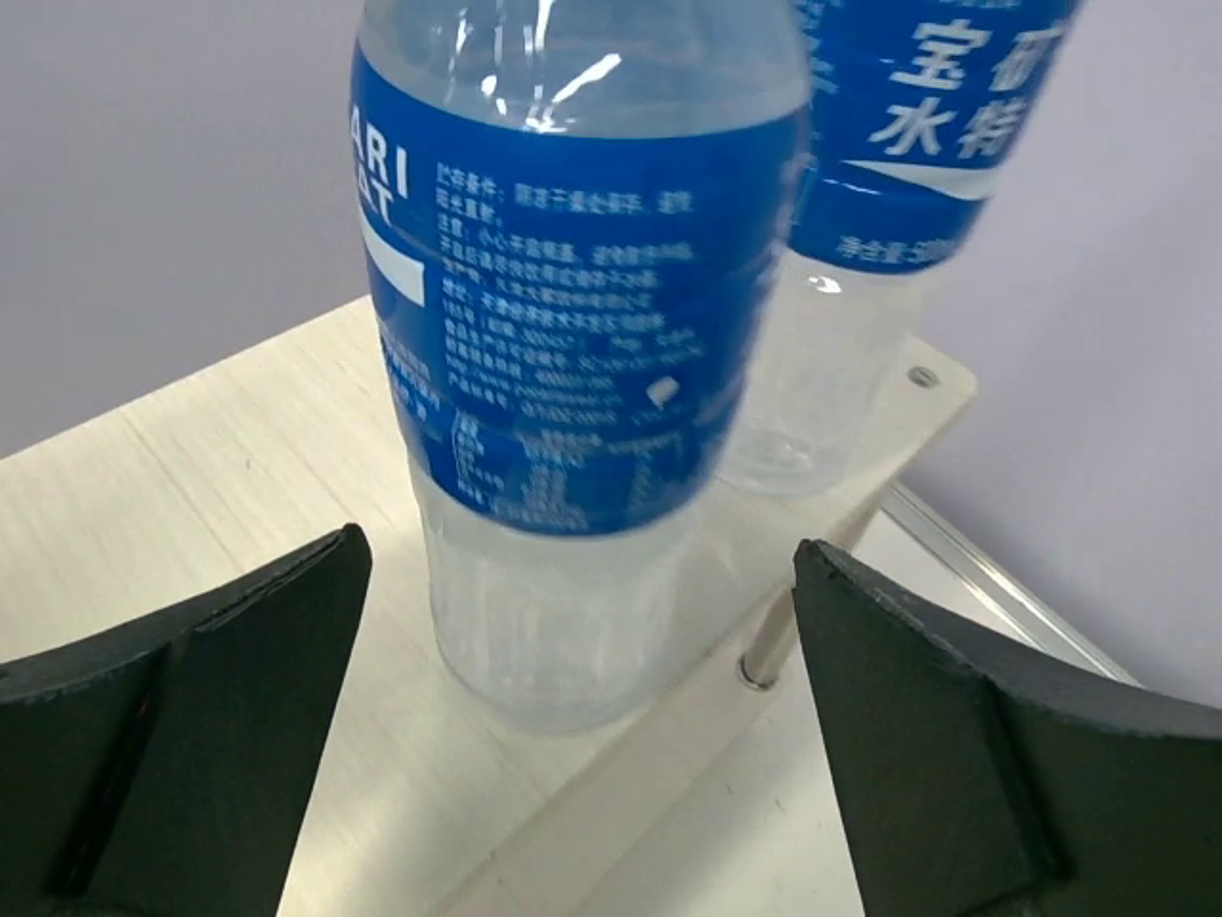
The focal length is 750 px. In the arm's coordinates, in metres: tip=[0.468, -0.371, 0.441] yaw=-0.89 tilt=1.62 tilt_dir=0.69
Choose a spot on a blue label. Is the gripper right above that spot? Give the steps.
Blue label: at (573, 344)
Going straight down, the gripper lands at: (578, 552)
Error right in the image ≈ -0.004 m
Error up in the image ≈ -0.012 m, ignoring height (the point only appears above the landing spot because of the viewpoint)
Image right, in the arm's axes = (cos(yaw), sin(yaw)) = (cos(-0.89), sin(-0.89)) = (0.629, -0.777)
Image up, in the arm's axes = (-sin(yaw), cos(yaw)) = (0.777, 0.629)
Move = error right × image right + error up × image up = -0.004 × (0.629, -0.777) + (-0.012) × (0.777, 0.629) = (-0.012, -0.004) m
Goal = tip + move = (0.468, -0.371) + (-0.012, -0.004) = (0.456, -0.375) m
Length of the move = √((-0.012)² + (-0.004)²) = 0.013 m
Lined up (within 0.02 m)? 0.013 < 0.02, so yes
